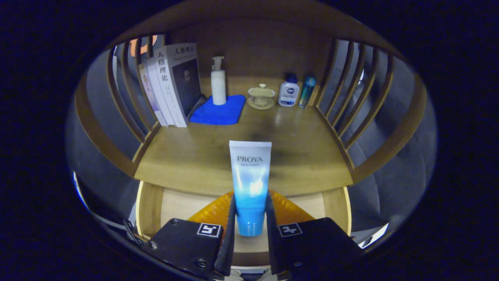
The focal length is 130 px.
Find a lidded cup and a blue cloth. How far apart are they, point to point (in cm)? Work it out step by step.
Lidded cup: pixel (261, 95), depth ≈ 33.3 cm
Blue cloth: pixel (218, 111), depth ≈ 34.0 cm
Gap in the image plane ≈ 13.3 cm
Depth gap = 34.0 - 33.3 = 0.7 cm
Total distance = √(gap in the image plane² + depth gap²) = √(13.3² + 0.7²) = 13.3 cm
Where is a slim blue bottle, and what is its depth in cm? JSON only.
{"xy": [307, 91], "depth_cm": 36.7}
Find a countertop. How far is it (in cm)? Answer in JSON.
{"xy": [195, 156], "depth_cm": 25.2}
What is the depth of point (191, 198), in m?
0.286
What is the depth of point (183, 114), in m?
0.286
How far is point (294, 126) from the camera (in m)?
0.339
